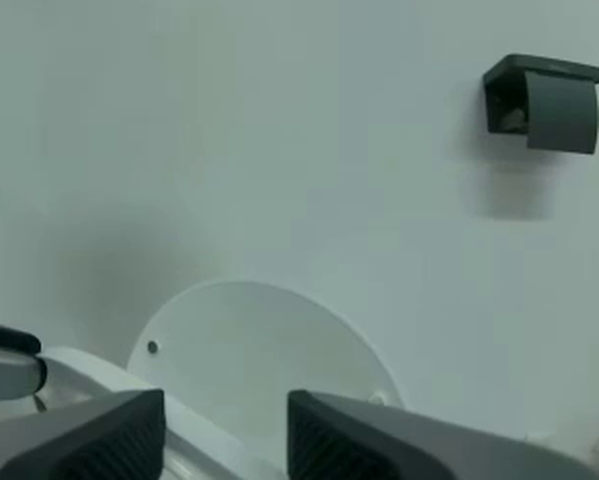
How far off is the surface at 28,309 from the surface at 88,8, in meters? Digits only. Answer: 0.816
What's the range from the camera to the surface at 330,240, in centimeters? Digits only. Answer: 53.9
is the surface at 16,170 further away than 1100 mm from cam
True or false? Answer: False.
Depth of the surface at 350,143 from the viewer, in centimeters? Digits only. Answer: 50.4
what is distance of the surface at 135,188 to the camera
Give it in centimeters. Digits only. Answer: 57.4
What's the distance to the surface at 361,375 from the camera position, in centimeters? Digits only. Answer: 24.1
